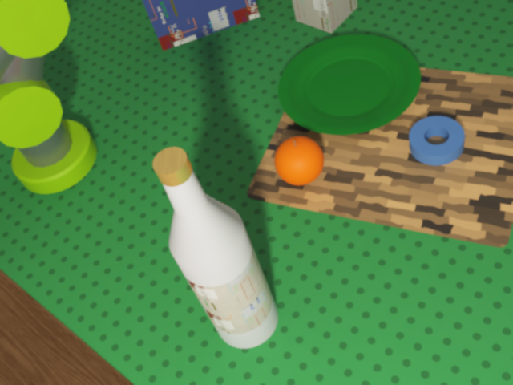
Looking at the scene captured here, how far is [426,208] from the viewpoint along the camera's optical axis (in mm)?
819

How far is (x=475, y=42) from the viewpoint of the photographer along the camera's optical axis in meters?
0.98

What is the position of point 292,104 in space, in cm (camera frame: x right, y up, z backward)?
(5.3, 13.0, -96.0)

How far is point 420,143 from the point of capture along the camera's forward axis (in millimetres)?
859

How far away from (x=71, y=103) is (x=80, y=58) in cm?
11.3

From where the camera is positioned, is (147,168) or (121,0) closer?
(147,168)

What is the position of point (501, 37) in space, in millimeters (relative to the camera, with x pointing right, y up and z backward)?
(367, 233, -973)

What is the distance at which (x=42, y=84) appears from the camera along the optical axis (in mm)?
865

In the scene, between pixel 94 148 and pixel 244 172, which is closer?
pixel 244 172

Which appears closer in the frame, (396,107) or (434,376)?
(434,376)

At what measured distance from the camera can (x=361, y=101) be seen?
947 mm

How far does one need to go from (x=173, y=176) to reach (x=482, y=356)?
15.60 inches

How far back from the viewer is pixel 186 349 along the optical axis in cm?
77.3

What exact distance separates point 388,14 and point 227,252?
615mm

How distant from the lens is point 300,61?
1.01 m

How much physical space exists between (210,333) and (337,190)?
25.2cm

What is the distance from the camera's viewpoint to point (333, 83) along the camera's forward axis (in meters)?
0.98
